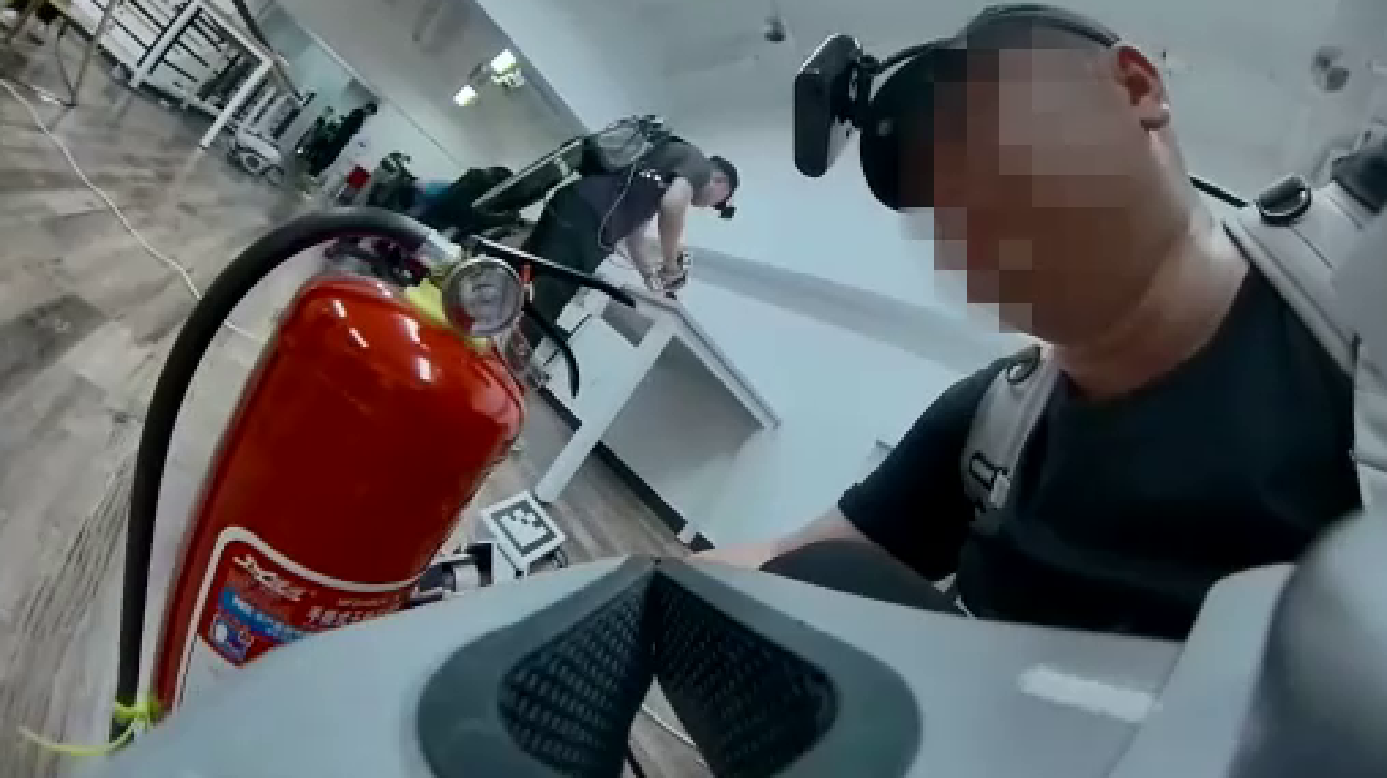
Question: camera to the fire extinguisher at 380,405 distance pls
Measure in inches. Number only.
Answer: 5.6

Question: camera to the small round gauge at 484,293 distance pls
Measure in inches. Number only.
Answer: 6.9

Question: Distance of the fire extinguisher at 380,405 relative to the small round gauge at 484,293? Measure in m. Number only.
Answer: 0.065

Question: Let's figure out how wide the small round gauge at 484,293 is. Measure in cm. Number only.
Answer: 3.5

